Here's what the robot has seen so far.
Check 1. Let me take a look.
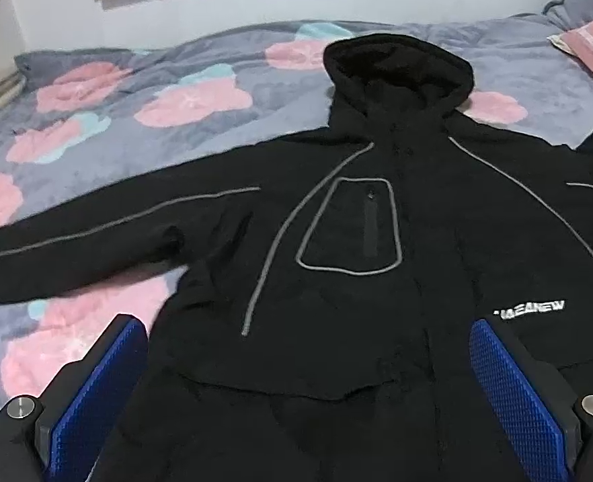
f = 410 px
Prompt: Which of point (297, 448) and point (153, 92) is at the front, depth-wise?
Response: point (297, 448)

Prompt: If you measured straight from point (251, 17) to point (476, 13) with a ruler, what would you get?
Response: approximately 66.0 cm

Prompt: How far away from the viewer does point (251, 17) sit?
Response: approximately 103.3 cm

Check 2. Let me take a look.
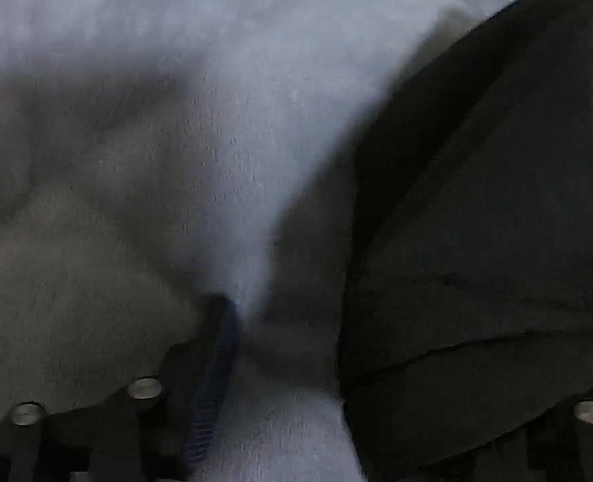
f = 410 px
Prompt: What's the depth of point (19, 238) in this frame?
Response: approximately 9.3 cm

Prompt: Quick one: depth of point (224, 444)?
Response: approximately 10.0 cm

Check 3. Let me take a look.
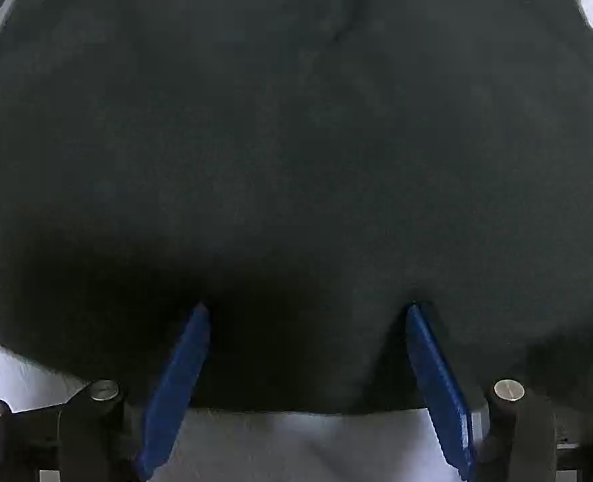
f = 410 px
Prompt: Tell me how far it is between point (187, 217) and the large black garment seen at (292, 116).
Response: approximately 4.9 cm

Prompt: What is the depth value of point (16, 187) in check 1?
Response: approximately 64.9 cm

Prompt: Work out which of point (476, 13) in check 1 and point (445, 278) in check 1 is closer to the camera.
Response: point (445, 278) in check 1

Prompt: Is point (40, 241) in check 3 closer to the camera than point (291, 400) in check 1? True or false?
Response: true

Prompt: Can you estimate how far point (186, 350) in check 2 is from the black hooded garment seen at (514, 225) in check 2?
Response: approximately 8.3 cm

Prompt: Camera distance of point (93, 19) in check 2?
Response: approximately 10.1 cm

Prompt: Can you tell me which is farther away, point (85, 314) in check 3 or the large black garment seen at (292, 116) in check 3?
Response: the large black garment seen at (292, 116) in check 3

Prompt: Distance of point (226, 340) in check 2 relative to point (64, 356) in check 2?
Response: approximately 4.2 cm

